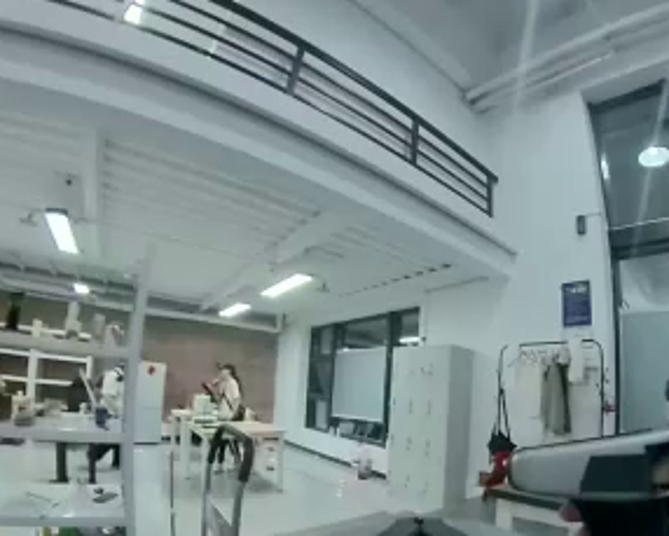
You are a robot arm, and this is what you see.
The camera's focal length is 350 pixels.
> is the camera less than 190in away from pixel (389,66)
yes
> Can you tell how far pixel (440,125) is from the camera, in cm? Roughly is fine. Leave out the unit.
398
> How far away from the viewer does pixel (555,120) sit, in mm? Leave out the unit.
3691
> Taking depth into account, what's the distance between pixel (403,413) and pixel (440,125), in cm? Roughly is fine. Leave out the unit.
343
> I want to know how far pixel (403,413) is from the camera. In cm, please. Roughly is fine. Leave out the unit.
386
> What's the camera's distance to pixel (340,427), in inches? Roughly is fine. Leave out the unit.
229
